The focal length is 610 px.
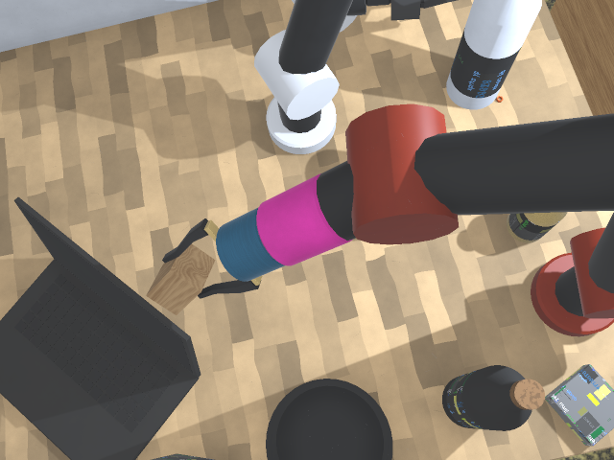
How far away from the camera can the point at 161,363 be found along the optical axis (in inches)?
36.82

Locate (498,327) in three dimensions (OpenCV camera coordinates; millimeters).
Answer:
(292, 149, 942)

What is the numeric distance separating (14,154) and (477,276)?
827 millimetres

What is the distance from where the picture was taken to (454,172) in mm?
500

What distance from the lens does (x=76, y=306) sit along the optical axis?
96.8 centimetres

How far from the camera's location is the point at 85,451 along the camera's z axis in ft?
2.960

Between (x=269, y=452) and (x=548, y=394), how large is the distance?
1.375 ft

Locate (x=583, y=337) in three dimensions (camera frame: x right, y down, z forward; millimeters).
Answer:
(415, 162, 932)

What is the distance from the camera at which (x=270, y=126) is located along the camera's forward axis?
3.355 feet

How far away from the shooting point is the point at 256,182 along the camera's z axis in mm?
1031

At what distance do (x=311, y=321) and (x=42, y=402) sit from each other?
43.8 centimetres

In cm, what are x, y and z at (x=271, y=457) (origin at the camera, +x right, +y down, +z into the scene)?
(-4.8, 31.4, 83.4)

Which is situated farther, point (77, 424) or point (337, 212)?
point (77, 424)

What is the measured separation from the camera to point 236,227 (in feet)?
2.061

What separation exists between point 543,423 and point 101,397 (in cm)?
66.2

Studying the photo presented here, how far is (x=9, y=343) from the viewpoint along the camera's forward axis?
3.137 feet

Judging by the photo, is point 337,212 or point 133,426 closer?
point 337,212

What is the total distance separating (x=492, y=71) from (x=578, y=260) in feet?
1.045

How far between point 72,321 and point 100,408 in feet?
0.482

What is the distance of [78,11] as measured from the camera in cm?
108.3
